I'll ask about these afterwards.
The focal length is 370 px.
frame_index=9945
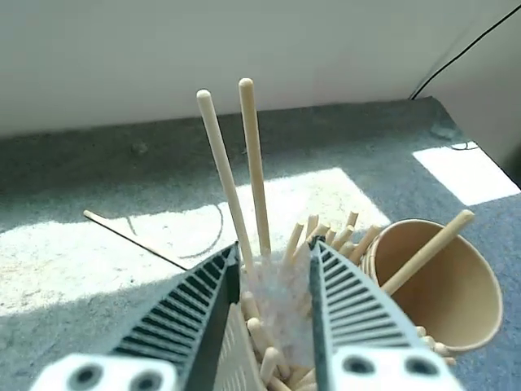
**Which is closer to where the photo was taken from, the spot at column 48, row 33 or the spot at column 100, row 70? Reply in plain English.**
The spot at column 48, row 33, it seems.

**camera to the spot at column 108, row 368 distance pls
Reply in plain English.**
It's about 74 mm away.

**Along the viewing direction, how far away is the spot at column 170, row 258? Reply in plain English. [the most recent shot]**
373 mm, roughly.

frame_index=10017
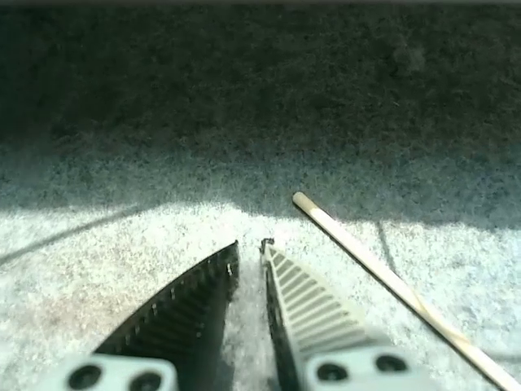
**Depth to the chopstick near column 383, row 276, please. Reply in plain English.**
Maybe 167 mm.

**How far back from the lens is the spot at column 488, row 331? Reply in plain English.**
About 161 mm.

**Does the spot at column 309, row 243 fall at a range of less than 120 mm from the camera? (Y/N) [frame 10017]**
N

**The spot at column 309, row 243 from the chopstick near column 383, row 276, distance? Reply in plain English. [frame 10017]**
Best guess: 36 mm.

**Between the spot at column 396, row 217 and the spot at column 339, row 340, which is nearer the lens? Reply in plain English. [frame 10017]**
The spot at column 339, row 340, by the look of it.

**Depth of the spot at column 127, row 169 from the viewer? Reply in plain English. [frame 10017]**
Maybe 180 mm.

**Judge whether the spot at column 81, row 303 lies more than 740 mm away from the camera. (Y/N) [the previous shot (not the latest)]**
N

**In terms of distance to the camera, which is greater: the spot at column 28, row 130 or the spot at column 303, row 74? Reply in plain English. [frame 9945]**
The spot at column 303, row 74, it's more distant.

